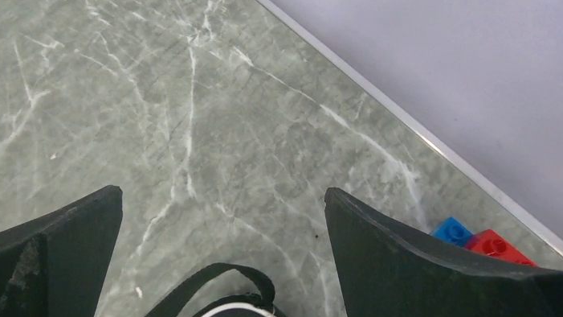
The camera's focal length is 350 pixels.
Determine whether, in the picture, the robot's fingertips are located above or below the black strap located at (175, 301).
Above

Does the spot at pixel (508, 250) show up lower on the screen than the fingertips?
Yes

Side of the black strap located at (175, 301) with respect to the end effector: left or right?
Left

